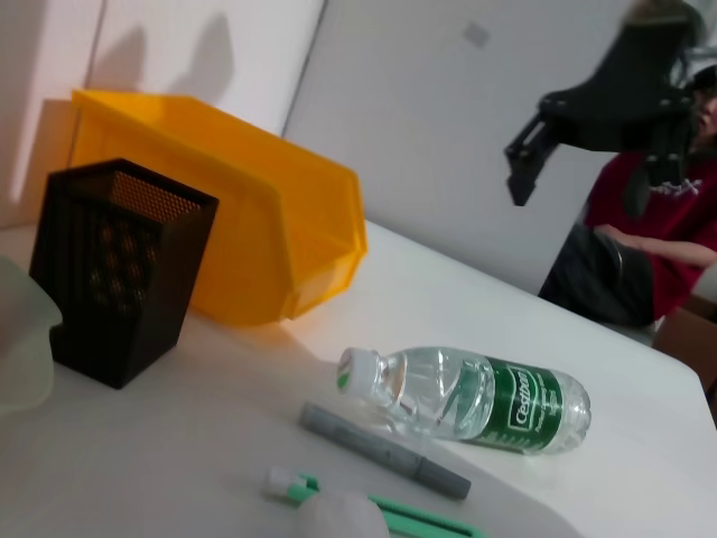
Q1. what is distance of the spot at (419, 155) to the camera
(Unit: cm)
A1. 87.6 centimeters.

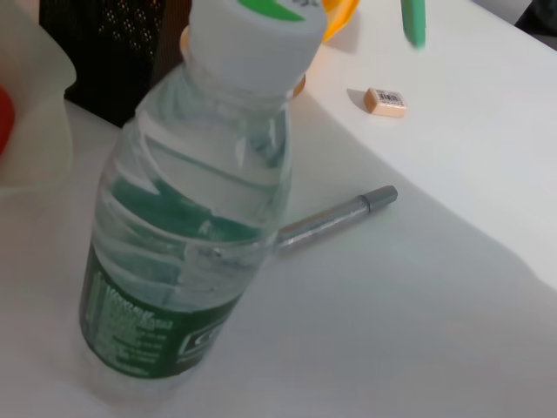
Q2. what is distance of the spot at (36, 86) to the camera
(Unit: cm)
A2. 26.3 centimeters.

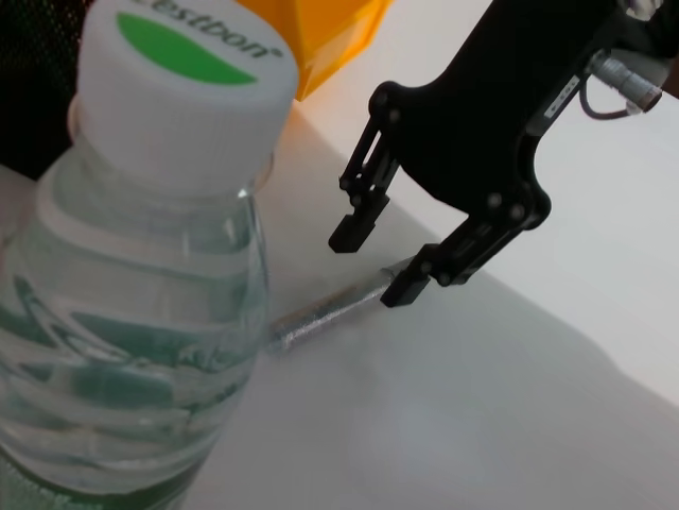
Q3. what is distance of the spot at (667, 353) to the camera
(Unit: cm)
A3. 38.8 centimeters.

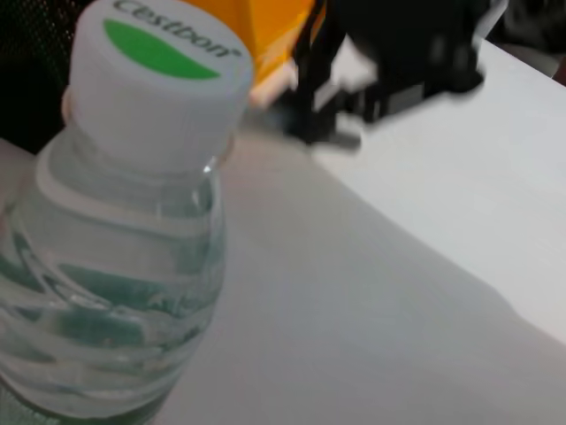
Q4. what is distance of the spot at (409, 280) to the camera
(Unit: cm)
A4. 34.3 centimeters.

